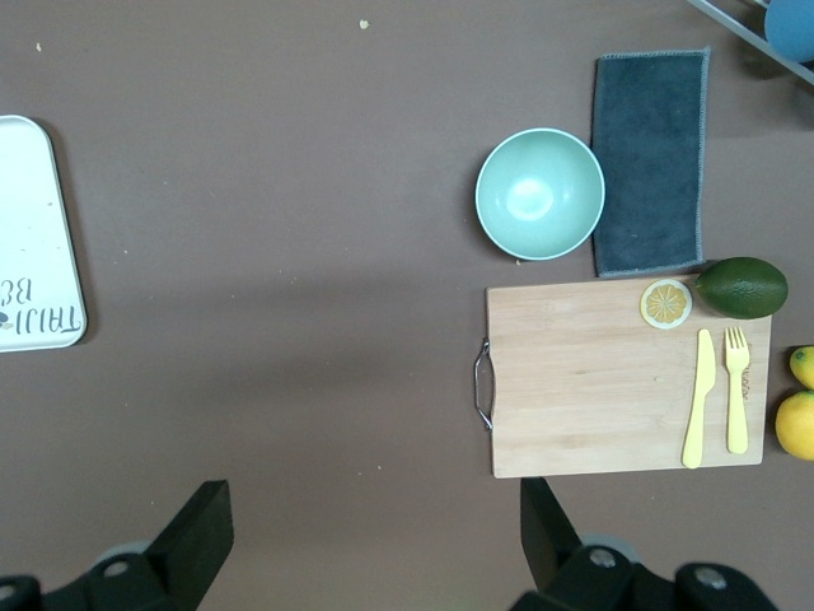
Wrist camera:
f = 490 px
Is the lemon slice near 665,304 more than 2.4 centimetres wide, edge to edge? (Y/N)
Y
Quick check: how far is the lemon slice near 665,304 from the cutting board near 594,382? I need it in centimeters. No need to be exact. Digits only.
12
